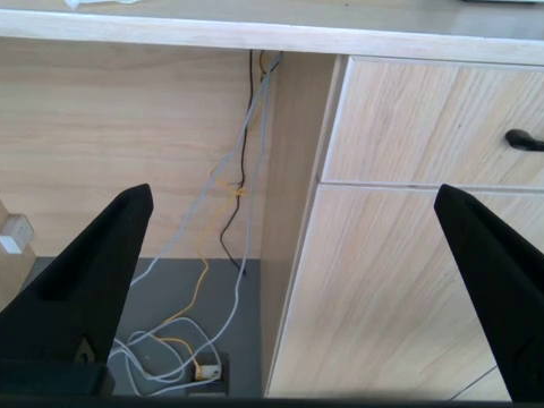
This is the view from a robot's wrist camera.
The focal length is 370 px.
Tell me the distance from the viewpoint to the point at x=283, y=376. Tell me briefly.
Somewhere near 72.7 cm.
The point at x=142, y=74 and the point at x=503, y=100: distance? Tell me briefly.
68.9 cm or so.
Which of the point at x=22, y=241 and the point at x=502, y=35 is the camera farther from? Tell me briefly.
The point at x=22, y=241, by depth.
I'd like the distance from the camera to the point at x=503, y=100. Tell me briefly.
Estimated at 32.1 cm.
